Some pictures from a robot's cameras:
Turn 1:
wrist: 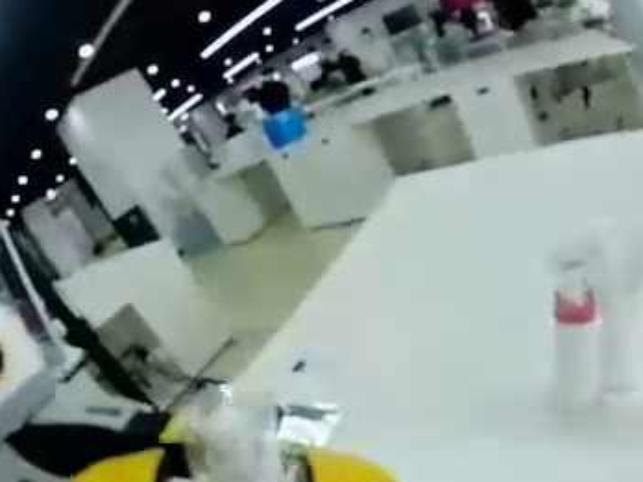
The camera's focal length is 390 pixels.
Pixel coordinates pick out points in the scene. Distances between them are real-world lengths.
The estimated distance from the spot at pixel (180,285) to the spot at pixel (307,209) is 1.40 m.
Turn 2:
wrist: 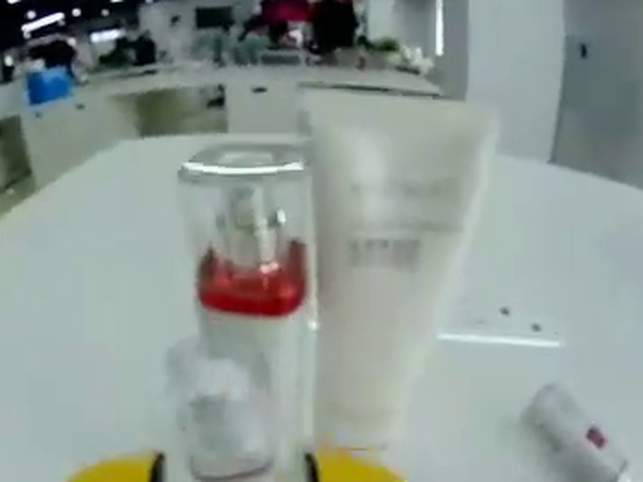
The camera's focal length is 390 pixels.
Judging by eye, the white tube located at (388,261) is 0.11 m from the camera.
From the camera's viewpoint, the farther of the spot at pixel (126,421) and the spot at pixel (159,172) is the spot at pixel (159,172).
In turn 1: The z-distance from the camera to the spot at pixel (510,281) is 0.50 m.
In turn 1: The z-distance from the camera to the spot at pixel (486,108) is 1.99 m.
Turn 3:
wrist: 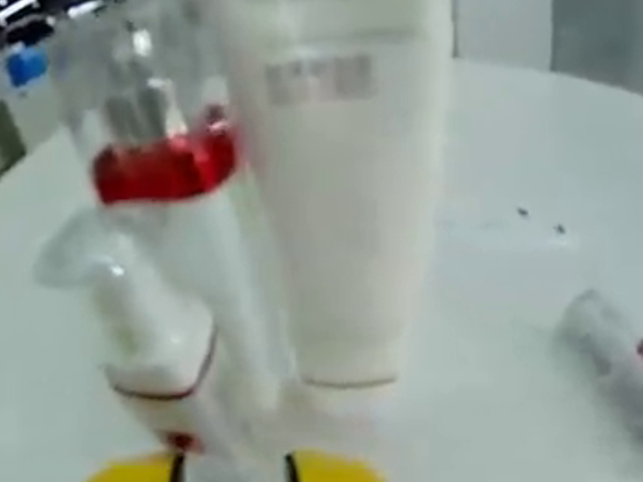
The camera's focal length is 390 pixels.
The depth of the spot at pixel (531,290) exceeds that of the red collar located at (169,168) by 0.13 m.
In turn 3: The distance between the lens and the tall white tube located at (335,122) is 0.08 m.
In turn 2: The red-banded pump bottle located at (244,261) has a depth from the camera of 0.12 m.
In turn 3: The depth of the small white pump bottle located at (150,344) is 0.08 m.
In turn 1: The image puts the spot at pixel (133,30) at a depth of 3.66 m.
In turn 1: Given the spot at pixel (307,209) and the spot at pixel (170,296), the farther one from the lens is the spot at pixel (307,209).
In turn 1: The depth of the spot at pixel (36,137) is 4.16 m.
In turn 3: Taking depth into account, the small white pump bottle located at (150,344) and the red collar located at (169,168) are 0.04 m apart.
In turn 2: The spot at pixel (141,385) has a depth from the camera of 0.22 m.
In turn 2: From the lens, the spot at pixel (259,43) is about 4.09 m away.
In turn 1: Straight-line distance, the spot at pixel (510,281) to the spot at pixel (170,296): 1.84 m.
